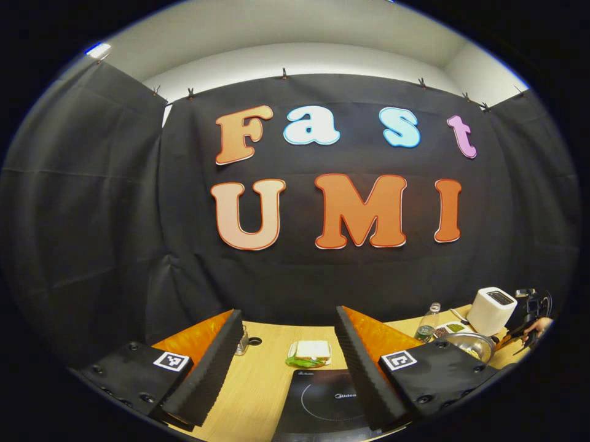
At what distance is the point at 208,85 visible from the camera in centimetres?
79.1

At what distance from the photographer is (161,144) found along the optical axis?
71.8 cm

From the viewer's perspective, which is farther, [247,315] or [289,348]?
[247,315]

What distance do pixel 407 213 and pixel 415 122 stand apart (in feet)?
1.49

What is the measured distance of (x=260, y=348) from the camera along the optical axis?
20.65 inches

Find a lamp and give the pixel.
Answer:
(98,50)

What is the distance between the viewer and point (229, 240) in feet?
2.40

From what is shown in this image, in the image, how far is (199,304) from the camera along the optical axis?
0.75m

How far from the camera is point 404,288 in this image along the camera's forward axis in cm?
64.4

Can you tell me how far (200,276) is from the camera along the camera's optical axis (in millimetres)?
757

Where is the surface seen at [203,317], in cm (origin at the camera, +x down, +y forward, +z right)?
(51.9, 75.1, -42.7)

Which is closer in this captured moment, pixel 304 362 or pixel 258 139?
pixel 304 362

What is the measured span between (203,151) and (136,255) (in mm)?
551

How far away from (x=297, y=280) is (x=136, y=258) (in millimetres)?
623

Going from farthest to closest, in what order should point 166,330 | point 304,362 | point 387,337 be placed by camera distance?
1. point 166,330
2. point 304,362
3. point 387,337

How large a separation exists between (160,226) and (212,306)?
0.47m

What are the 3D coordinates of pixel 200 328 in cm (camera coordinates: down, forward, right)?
(7.9, 9.8, -6.0)

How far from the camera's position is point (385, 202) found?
64.1 centimetres
